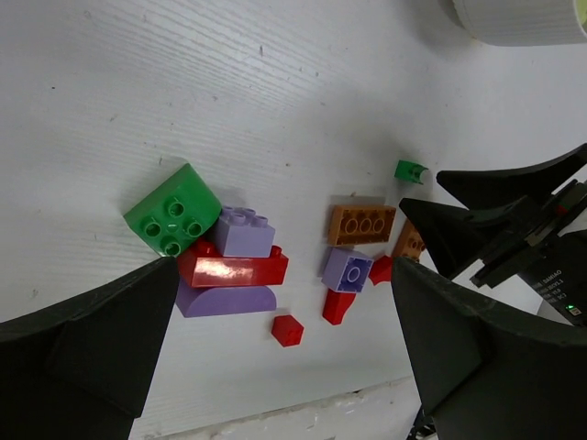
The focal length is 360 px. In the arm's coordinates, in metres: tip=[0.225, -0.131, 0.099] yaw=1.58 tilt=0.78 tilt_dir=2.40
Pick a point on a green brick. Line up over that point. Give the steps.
Green brick: at (182, 208)
Spot straight below the gripper: (214, 217)
Gap right in the image: about -0.019 m
Gap up in the image: about 0.009 m
Image right, in the arm's axes = (cos(yaw), sin(yaw)) = (cos(1.58), sin(1.58)) = (-0.009, 1.000)
Image up, in the arm's axes = (-sin(yaw), cos(yaw)) = (-1.000, -0.009)
Move = gap right * image right + gap up * image up = -0.019 * (-0.009, 1.000) + 0.009 * (-1.000, -0.009) = (-0.009, -0.019) m
New position = tip + move = (0.225, -0.131) + (-0.009, -0.019) = (0.216, -0.150) m
Length of the move = sqrt((-0.009)^2 + (-0.019)^2) = 0.021 m
Lined up before moving (within 0.02 m)? 0.021 >= 0.02, so no
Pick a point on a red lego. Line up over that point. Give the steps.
Red lego: at (286, 330)
Spot straight below the gripper: (214, 217)
Gap right in the image: about 0.052 m
Gap up in the image: about -0.104 m
Image right, in the arm's axes = (cos(yaw), sin(yaw)) = (cos(1.58), sin(1.58)) = (-0.009, 1.000)
Image up, in the arm's axes = (-sin(yaw), cos(yaw)) = (-1.000, -0.009)
Move = gap right * image right + gap up * image up = 0.052 * (-0.009, 1.000) + (-0.104) * (-1.000, -0.009) = (0.104, 0.053) m
New position = tip + move = (0.225, -0.131) + (0.104, 0.053) = (0.329, -0.078) m
Length of the move = sqrt(0.104^2 + 0.053^2) = 0.117 m
Lined up before moving (within 0.02 m)? 0.117 >= 0.02, so no
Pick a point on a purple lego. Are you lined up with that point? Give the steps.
Purple lego: at (347, 269)
Spot straight below the gripper: (214, 217)
Gap right in the image: about 0.107 m
Gap up in the image: about -0.067 m
Image right, in the arm's axes = (cos(yaw), sin(yaw)) = (cos(1.58), sin(1.58)) = (-0.009, 1.000)
Image up, in the arm's axes = (-sin(yaw), cos(yaw)) = (-1.000, -0.009)
Move = gap right * image right + gap up * image up = 0.107 * (-0.009, 1.000) + (-0.067) * (-1.000, -0.009) = (0.066, 0.108) m
New position = tip + move = (0.225, -0.131) + (0.066, 0.108) = (0.291, -0.023) m
Length of the move = sqrt(0.066^2 + 0.108^2) = 0.127 m
Lined up (within 0.02 m)? 0.127 >= 0.02, so no
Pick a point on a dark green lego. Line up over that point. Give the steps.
Dark green lego: at (408, 171)
Spot straight below the gripper: (214, 217)
Gap right in the image: about 0.178 m
Gap up in the image: about 0.003 m
Image right, in the arm's axes = (cos(yaw), sin(yaw)) = (cos(1.58), sin(1.58)) = (-0.009, 1.000)
Image up, in the arm's axes = (-sin(yaw), cos(yaw)) = (-1.000, -0.009)
Move = gap right * image right + gap up * image up = 0.178 * (-0.009, 1.000) + 0.003 * (-1.000, -0.009) = (-0.005, 0.178) m
New position = tip + move = (0.225, -0.131) + (-0.005, 0.178) = (0.220, 0.047) m
Length of the move = sqrt((-0.005)^2 + 0.178^2) = 0.178 m
Lined up before moving (within 0.02 m)? 0.178 >= 0.02, so no
